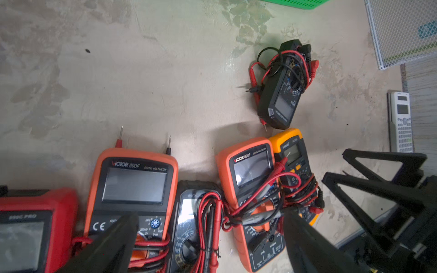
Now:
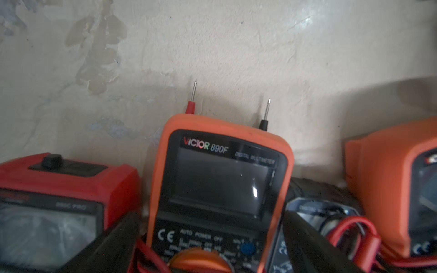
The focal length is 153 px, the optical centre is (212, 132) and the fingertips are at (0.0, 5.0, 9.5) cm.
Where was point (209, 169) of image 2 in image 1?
[128, 178]
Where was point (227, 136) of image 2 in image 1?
[139, 158]
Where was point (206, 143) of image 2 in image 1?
[126, 163]
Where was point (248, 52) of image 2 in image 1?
[157, 109]
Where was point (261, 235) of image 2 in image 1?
[163, 213]
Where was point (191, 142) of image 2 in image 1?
[116, 163]
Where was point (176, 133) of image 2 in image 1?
[107, 159]
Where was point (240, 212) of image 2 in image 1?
[149, 202]
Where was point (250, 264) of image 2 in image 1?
[157, 233]
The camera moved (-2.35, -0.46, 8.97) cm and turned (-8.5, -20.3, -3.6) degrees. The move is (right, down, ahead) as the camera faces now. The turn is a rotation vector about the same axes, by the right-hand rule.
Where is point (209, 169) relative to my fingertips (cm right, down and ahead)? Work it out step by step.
Match in image 1: (128, 178)
Lens distortion: small, but non-square pixels can throw off triangulation
Estimated depth ≈ 8.5 cm
Right of the camera ≈ -0.2 cm
Down from the camera ≈ 1.9 cm
Offset = (right, down, depth) - fingertips = (-0.2, 1.9, 8.5) - (0.0, 5.0, 9.5) = (-0.2, -3.1, -1.0) cm
Would closing now pinch that exact spot? no
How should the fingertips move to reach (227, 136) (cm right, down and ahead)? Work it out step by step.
Match in image 1: (139, 158)
Lens distortion: small
Corrected for the turn = (139, 158) rotated by (8.5, 20.3, 3.6) degrees = (198, 131)
Parallax in x = 198 - 227 = -29 px
Pixels from centre = 198 - 212 = -14 px
Depth = (focal length × move right - pixels from centre × move ahead) / parallax = (153 × (-2.35) - (-14) × 8.97) / (-29) = (-359.55 - (-125.58)) / (-29) = -233.97 / (-29) = 8.1 cm
Right of the camera = (x - centre x) × depth / focal length = (227 - 212) × 8.1 / 153 = 0.8 cm
Down from the camera = (y - centre y) × depth / focal length = (136 - 132) × 8.1 / 153 = 0.2 cm
Offset = (right, down, depth) - fingertips = (0.8, 0.2, 8.1) - (0.0, 5.0, 9.5) = (0.8, -4.8, -1.4) cm
Would closing now pinch that exact spot? no
